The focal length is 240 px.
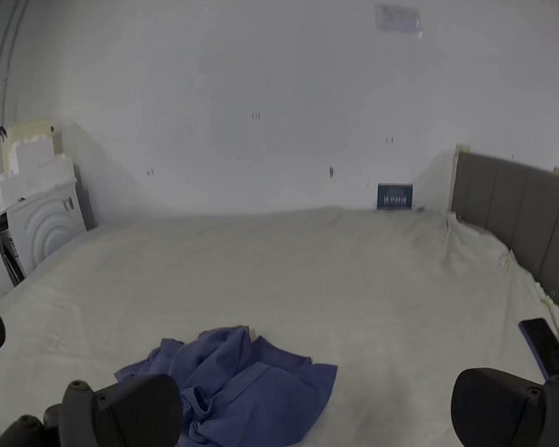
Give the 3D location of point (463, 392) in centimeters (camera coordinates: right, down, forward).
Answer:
(6.4, 6.0, 5.4)

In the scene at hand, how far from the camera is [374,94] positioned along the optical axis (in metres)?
0.949

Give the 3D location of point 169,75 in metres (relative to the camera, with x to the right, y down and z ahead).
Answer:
(-0.601, -0.777, 1.065)

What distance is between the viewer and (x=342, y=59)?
0.921m

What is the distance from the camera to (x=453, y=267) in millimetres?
511

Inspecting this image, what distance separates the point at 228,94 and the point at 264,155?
13.81 inches

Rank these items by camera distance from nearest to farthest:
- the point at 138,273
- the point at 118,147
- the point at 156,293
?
the point at 156,293 < the point at 138,273 < the point at 118,147

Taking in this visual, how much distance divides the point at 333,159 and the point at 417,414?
3.377 feet

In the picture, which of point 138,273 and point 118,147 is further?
point 118,147

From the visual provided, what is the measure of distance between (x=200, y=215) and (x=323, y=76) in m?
0.919

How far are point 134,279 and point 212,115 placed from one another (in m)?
0.827

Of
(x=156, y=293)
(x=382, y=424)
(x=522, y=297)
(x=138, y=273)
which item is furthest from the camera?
(x=138, y=273)

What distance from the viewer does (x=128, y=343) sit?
0.406m

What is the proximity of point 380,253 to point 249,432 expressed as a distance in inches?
22.29

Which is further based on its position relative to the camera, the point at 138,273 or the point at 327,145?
the point at 327,145

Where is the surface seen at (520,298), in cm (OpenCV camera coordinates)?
(53.2, 15.3, 33.7)

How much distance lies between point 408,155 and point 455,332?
0.899m

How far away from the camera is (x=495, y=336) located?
28.6cm

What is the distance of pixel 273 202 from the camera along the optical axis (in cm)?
119.9

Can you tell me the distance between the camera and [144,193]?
4.306 ft

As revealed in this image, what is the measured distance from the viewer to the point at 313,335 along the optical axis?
397mm

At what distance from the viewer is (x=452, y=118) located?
35.22 inches
